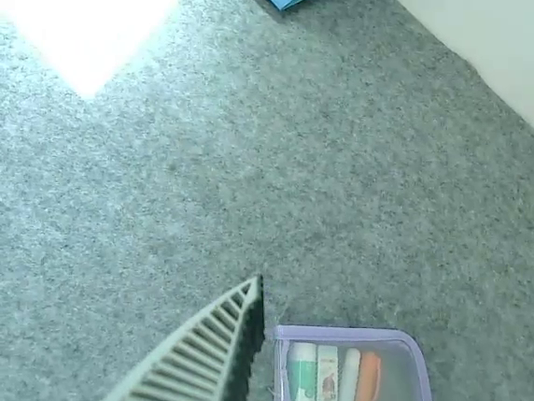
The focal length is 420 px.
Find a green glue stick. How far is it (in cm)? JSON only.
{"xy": [305, 390], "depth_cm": 30.6}
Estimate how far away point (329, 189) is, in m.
0.371
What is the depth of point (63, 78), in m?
0.336
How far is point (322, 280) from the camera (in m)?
0.340
